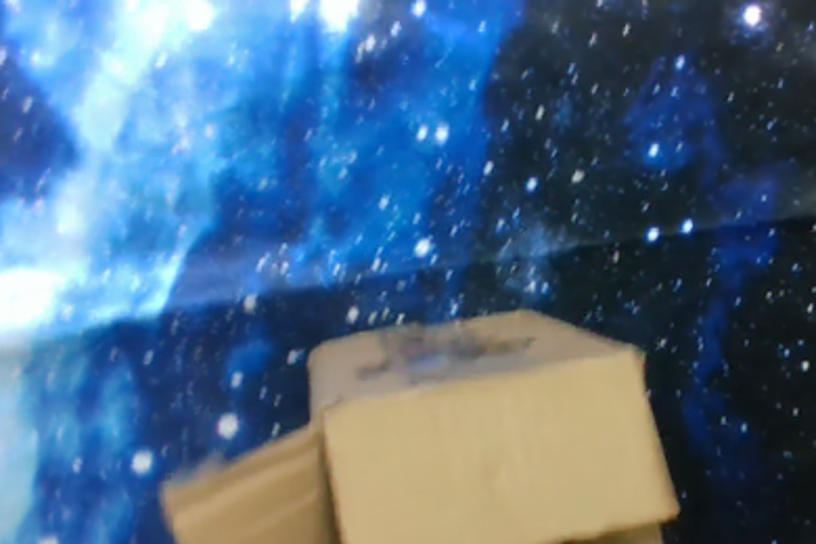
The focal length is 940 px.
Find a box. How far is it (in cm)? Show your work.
Pixel: (463, 488)
Endpoints: (168, 523), (667, 469)
Apparent span = sqrt((667 - 168)**2 + (523 - 469)**2) = 502 px
Actual span ~ 15.5 cm
Distance = focal length * actual span / apparent span = 940 * 15.5 / 502 = 29.0 cm
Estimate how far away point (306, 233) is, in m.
0.42
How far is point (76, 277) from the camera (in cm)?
39.9
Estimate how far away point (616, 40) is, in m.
0.44
